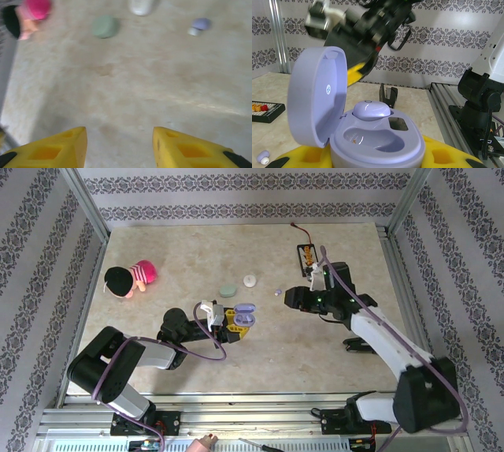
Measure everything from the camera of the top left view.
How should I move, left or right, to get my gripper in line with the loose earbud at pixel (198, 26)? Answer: right
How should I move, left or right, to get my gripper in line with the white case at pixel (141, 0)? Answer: right
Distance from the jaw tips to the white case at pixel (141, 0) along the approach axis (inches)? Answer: 9.1in
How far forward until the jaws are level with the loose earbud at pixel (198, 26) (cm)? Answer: 15.5cm
